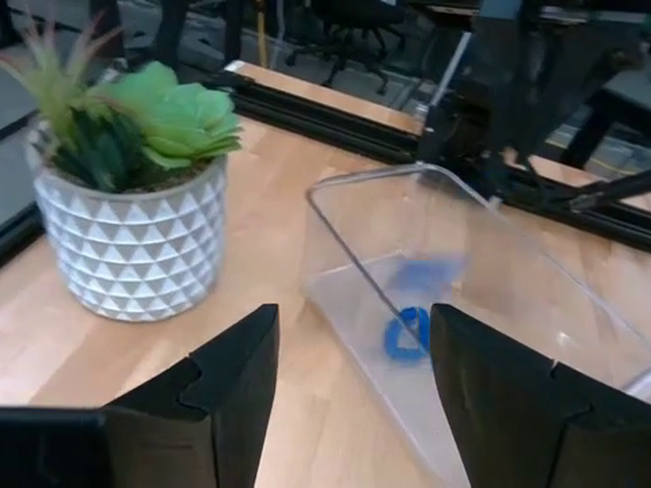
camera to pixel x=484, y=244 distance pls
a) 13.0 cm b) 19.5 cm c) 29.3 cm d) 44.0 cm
d
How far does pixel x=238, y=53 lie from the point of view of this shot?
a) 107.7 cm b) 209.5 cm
b
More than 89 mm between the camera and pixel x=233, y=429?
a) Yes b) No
b
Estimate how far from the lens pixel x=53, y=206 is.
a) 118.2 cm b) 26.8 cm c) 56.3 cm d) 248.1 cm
b
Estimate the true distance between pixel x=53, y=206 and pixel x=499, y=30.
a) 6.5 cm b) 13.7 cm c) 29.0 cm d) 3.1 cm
c
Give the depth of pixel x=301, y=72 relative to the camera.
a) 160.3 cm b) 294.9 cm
b
